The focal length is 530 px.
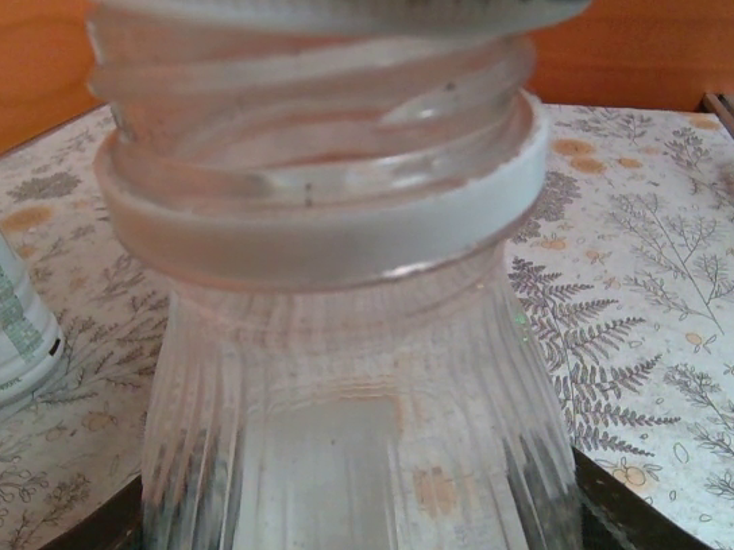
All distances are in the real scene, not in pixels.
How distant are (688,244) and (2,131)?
67.9 cm

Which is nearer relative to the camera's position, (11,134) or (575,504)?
(575,504)

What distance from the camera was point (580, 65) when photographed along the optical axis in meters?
0.61

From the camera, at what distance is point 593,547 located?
0.07m

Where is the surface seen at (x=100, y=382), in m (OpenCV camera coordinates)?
(-0.142, 0.057, 0.278)

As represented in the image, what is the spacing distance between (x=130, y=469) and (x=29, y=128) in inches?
21.29

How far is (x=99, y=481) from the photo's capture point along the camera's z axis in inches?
9.03

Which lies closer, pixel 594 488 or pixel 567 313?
pixel 594 488

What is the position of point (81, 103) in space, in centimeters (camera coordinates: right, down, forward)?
(-37.0, -22.3, 67.6)

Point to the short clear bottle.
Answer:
(364, 450)

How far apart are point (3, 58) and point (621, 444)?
0.69 meters

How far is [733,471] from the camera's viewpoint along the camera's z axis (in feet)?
0.73

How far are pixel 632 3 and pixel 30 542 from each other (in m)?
0.68

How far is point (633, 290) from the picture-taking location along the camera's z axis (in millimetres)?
324

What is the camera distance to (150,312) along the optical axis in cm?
32.3

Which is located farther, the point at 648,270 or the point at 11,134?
the point at 11,134

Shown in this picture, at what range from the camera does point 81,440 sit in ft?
0.81

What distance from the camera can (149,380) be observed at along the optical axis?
277 mm
